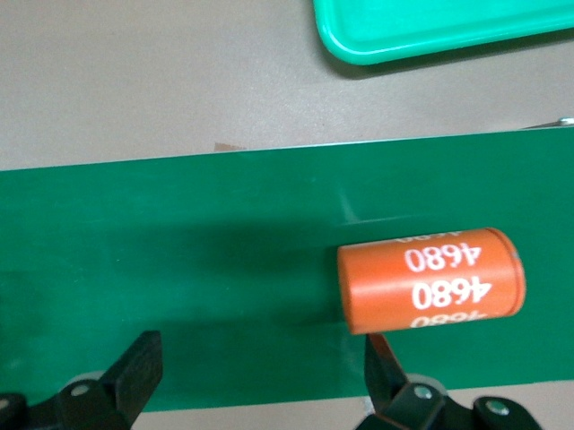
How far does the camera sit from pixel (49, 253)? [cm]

Roughly 19.2 centimetres

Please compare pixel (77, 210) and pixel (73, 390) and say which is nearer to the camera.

Pixel (73, 390)

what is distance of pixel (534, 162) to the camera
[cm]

Roughly 18.8 centimetres

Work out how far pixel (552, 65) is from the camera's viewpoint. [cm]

Roughly 24.9 centimetres

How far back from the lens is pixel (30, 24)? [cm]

Roughly 24.5 centimetres

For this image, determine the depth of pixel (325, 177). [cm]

Roughly 18.8 centimetres

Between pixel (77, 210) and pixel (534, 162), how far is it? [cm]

Roughly 25.2 centimetres

